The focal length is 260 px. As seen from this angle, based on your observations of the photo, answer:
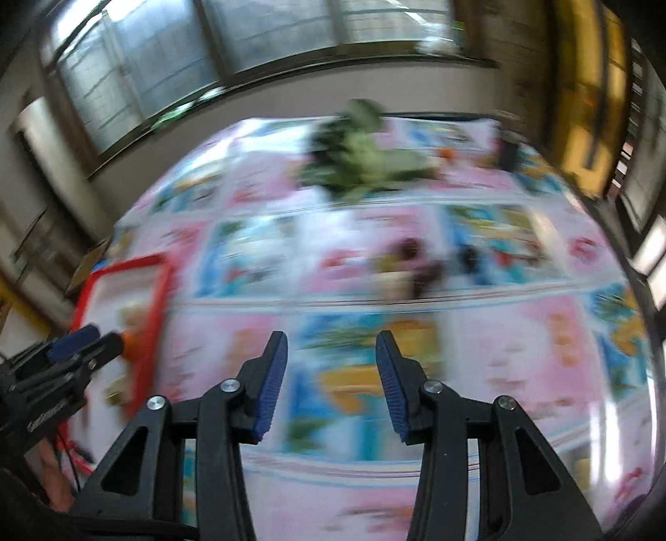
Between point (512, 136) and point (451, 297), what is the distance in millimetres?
283

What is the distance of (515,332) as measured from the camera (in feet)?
0.542

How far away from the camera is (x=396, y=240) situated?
0.251 m

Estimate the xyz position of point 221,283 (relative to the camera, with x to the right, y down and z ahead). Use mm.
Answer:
(-119, 10, 265)

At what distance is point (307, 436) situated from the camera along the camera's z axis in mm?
156

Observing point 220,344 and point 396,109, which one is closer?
point 220,344

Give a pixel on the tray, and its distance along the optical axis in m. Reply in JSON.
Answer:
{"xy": [162, 287], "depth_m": 0.244}

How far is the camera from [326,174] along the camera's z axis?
1.124 feet

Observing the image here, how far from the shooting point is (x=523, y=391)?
0.136 m

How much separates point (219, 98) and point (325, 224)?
1.133m

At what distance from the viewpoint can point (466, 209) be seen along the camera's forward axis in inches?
10.28

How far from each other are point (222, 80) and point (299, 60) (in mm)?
404

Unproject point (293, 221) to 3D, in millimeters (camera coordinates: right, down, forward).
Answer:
(-44, -64, 303)

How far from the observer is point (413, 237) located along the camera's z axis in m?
0.249

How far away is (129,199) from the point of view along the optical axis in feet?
4.251

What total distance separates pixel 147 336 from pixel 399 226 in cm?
28.8

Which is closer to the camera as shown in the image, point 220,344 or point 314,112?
point 220,344

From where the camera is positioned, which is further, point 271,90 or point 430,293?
point 271,90
